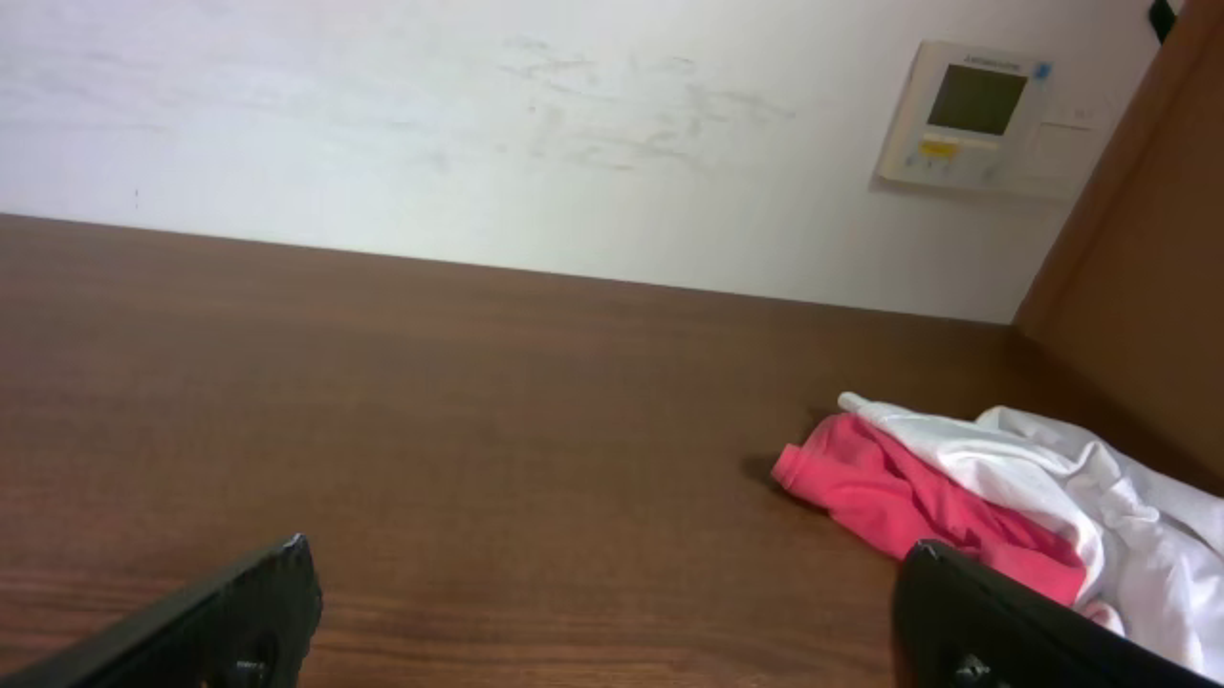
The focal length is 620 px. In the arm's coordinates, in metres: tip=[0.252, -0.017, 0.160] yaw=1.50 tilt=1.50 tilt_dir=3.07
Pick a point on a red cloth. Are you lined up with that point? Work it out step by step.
Red cloth: pixel (852, 471)
Where the gripper would land if lowered vertically: below the image
Error right in the image: about 0.169 m
Error up in the image: about 0.227 m
Image right, in the arm's axes = (cos(yaw), sin(yaw)) = (cos(1.50), sin(1.50)) = (0.071, 0.997)
Image up, in the arm's axes = (-sin(yaw), cos(yaw)) = (-0.997, 0.071)
Move = error right * image right + error up * image up = 0.169 * (0.071, 0.997) + 0.227 * (-0.997, 0.071) = (-0.214, 0.185) m
Target = tip + move = (0.252, -0.017) + (-0.214, 0.185) = (0.038, 0.168) m
Length of the move = sqrt((-0.214)^2 + 0.185^2) = 0.283 m
Lined up (within 0.02 m)? 0.283 >= 0.02, so no
